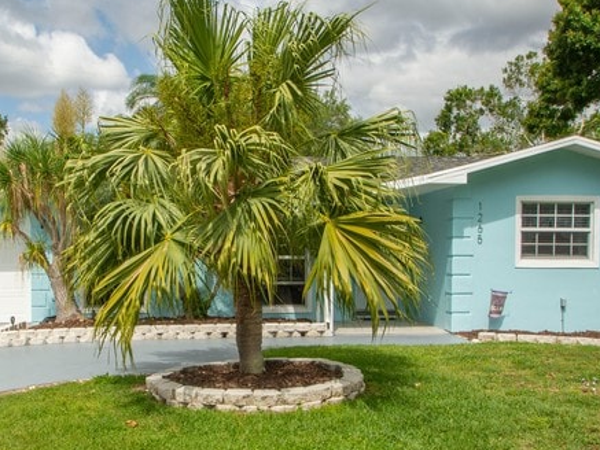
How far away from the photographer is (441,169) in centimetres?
1301

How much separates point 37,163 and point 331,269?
7.12 meters

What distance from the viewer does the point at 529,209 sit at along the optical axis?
12.4 meters

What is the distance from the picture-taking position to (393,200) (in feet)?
22.0

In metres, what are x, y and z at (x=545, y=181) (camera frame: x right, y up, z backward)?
(4.15, 0.71, -12.31)

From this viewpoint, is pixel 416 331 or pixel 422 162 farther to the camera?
pixel 422 162

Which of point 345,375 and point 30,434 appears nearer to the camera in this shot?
point 30,434

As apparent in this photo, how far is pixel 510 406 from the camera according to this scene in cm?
656

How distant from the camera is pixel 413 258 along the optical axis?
633cm

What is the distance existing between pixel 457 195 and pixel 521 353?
11.0ft

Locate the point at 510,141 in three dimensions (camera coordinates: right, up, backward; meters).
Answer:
(9.25, 3.65, -32.09)

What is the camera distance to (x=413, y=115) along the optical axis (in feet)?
23.4

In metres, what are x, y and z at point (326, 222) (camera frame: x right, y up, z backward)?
(0.20, 0.01, -5.94)

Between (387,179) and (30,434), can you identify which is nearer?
(30,434)

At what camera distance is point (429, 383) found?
24.5 feet

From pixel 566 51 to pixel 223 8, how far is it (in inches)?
471

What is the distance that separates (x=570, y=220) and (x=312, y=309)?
15.6 feet

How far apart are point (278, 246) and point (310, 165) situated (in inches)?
36.8

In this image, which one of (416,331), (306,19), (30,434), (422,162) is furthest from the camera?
(422,162)

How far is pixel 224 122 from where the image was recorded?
21.3ft

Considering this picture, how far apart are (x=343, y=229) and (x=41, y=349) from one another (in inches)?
247

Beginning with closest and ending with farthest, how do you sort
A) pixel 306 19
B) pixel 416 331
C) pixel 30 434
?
pixel 30 434
pixel 306 19
pixel 416 331

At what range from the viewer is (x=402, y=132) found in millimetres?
7121
